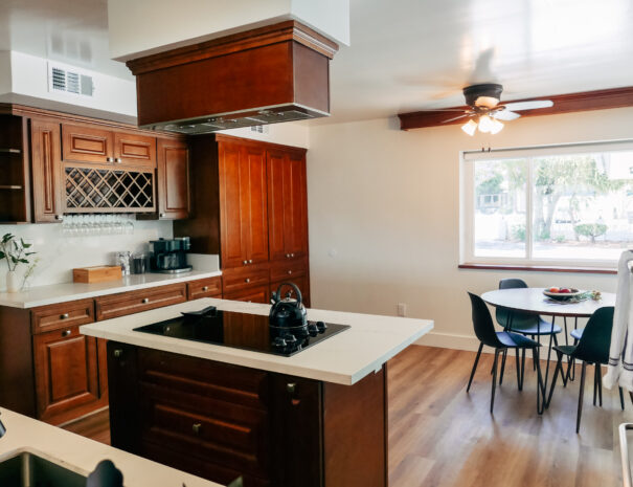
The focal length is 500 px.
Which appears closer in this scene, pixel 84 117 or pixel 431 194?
pixel 84 117

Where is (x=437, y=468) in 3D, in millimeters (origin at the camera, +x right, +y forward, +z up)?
(682, 2803, -1265)

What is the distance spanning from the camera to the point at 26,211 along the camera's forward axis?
3.43 meters

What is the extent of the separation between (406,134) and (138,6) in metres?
3.54

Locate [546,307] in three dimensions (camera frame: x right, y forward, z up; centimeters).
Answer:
(158, 342, -44)

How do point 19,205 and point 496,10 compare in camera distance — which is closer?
point 496,10

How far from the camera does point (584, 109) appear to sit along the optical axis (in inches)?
173

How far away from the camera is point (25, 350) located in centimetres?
327

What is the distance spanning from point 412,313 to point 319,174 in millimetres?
1926

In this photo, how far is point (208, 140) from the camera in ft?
15.1

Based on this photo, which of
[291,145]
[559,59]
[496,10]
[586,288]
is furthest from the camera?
[291,145]

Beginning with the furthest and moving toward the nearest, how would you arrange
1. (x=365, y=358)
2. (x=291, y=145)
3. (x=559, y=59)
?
(x=291, y=145)
(x=559, y=59)
(x=365, y=358)

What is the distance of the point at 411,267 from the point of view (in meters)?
5.38

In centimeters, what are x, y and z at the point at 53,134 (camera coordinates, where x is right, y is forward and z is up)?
(-188, 356, 78)

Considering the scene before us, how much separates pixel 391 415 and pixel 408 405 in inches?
8.6

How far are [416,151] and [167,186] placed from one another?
2.55 meters

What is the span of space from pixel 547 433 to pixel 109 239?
3.74 meters

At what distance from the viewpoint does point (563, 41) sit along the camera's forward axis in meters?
3.01

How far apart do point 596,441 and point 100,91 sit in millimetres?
4012

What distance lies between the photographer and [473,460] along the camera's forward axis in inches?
114

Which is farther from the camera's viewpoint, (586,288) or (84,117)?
(586,288)

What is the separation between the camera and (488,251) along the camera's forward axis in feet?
17.0

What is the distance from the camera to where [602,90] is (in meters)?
4.28
